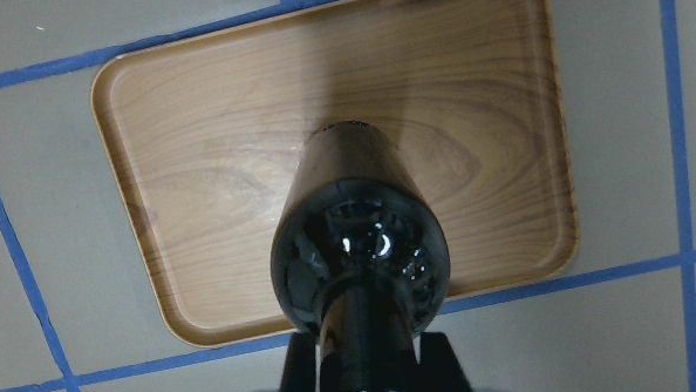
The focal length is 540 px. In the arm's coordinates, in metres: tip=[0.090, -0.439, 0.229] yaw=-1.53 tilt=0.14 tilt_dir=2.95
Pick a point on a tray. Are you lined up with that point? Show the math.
Tray: pixel (442, 61)
Spot straight below the gripper: (352, 173)
Error right in the image ~ 0.060 m
Error up in the image ~ 0.078 m
Image right, in the arm's axes = (cos(yaw), sin(yaw)) = (cos(-1.53), sin(-1.53)) = (0.041, -0.999)
Image up, in the arm's axes = (-sin(yaw), cos(yaw)) = (0.999, 0.041)
Move = error right * image right + error up * image up = 0.060 * (0.041, -0.999) + 0.078 * (0.999, 0.041) = (0.080, -0.057) m
Goal = tip + move = (0.090, -0.439) + (0.080, -0.057) = (0.170, -0.496) m
Length of the move = sqrt(0.080**2 + (-0.057)**2) = 0.098 m
Lined up (within 0.02 m)? 0.098 >= 0.02, so no
